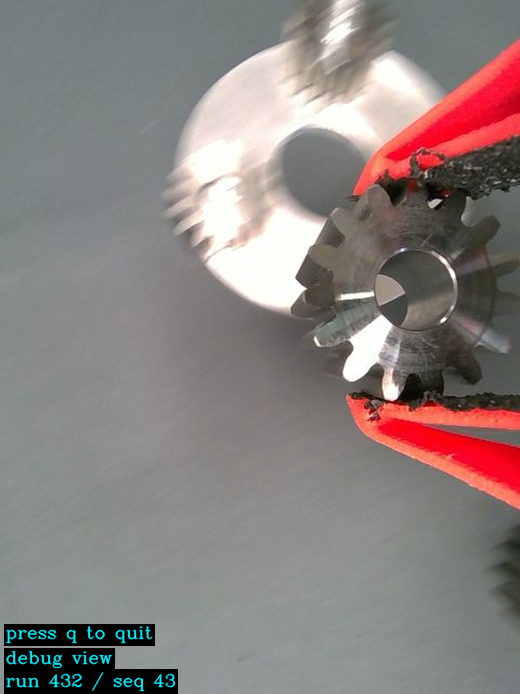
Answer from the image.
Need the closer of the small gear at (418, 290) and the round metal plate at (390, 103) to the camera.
the small gear

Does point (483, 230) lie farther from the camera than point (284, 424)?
no

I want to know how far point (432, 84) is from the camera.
22.3 centimetres

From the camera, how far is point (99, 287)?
19.8 centimetres

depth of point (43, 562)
18.4 centimetres

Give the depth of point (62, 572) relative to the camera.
18.4 centimetres

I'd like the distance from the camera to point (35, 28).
21.1 centimetres

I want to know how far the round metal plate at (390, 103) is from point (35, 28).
18.4 centimetres

